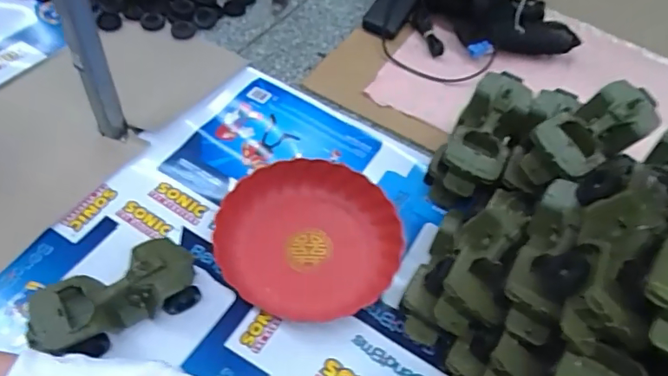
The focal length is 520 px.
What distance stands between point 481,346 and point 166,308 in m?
0.370

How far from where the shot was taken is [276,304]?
2.138ft

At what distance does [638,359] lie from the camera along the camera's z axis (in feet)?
1.498

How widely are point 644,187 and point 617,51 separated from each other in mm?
633

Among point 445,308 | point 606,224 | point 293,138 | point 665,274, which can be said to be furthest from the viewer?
point 293,138

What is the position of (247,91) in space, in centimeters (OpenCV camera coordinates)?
(-14.5, -16.3, 88.0)

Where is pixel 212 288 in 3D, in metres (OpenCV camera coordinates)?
(-0.156, 0.130, 0.670)

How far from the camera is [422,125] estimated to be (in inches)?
34.42

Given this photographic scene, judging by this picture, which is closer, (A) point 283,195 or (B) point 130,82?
(A) point 283,195

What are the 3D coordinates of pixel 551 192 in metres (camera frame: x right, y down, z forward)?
(0.240, 0.005, 0.576)

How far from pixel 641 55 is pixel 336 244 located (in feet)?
2.438

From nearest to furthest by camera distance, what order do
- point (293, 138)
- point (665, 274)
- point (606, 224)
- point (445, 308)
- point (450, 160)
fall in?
1. point (665, 274)
2. point (606, 224)
3. point (445, 308)
4. point (450, 160)
5. point (293, 138)

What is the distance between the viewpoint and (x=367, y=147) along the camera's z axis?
2.765 ft

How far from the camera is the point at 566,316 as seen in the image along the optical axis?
0.454 m

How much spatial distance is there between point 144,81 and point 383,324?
0.601m

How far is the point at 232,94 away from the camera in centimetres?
90.4

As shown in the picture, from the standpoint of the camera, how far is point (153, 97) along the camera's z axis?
92.5 centimetres

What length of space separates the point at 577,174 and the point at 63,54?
798 mm

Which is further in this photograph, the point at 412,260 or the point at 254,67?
the point at 254,67

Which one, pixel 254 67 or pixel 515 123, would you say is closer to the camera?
pixel 515 123

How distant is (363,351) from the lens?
2.112 ft

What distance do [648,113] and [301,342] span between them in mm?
502

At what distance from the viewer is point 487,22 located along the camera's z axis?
1022mm
